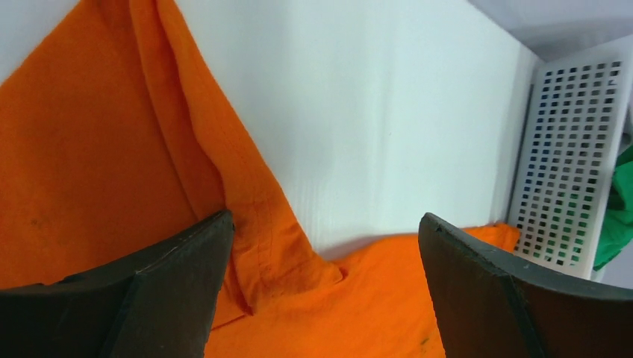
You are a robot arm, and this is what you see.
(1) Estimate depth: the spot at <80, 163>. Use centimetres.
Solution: It's about 11.5 centimetres away.
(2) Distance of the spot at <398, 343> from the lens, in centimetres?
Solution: About 27.8 centimetres.
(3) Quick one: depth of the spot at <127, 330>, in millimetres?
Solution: Roughly 73 millimetres from the viewpoint.
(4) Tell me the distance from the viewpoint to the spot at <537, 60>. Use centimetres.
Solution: Roughly 44.9 centimetres from the viewpoint.
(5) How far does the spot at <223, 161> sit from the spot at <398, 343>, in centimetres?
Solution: Looks like 22.9 centimetres.
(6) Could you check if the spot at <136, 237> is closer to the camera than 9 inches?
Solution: yes
